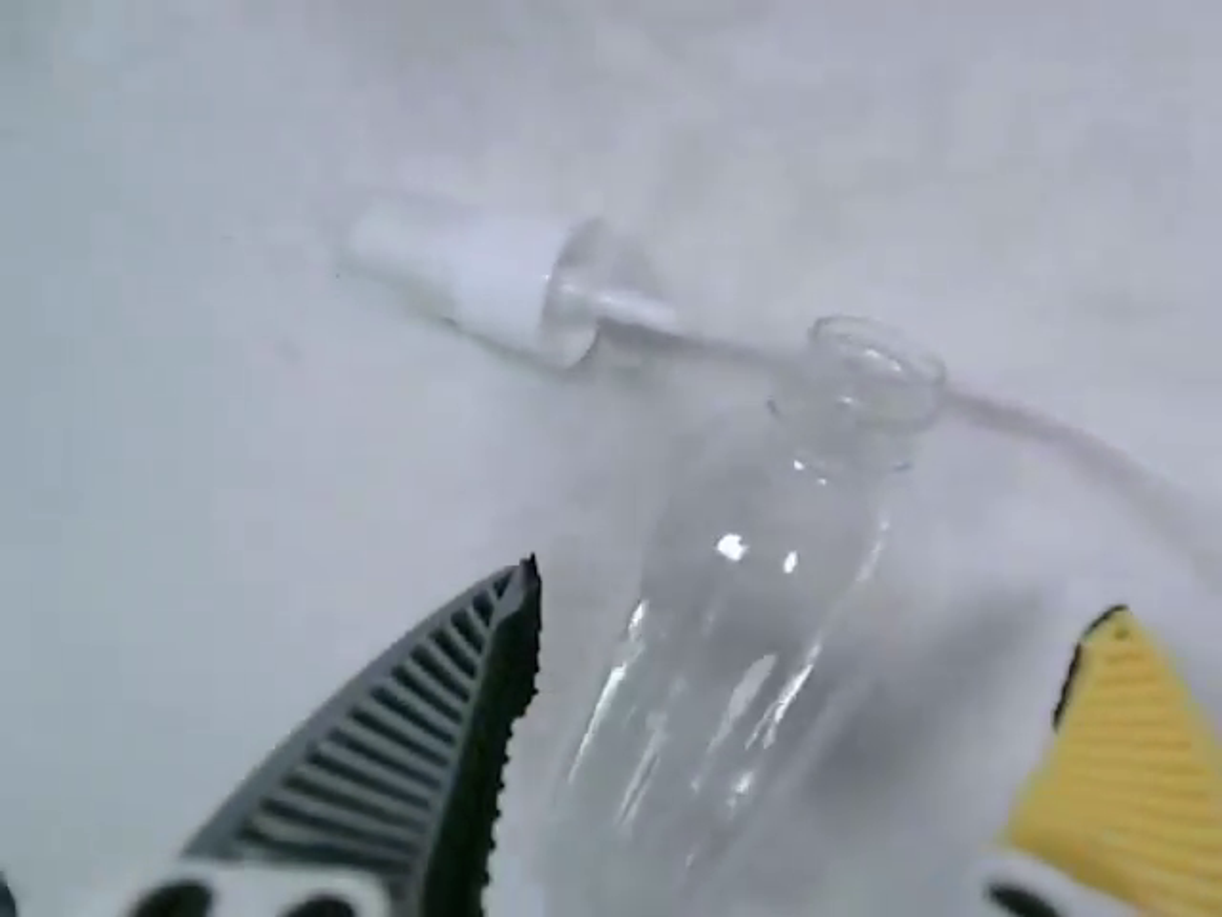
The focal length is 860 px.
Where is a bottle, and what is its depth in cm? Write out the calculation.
Pixel: (728, 669)
Opposite edges: (639, 590), (861, 674)
Size in the image = √((861 - 639)² + (674 - 590)²) = 237 px
True size ≈ 4.5 cm
Distance from the camera = focal length × true size / size in the image = 860 × 4.5 / 237 = 16.3 cm
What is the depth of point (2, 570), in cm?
31.5
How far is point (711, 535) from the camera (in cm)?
16.0
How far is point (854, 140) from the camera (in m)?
0.121
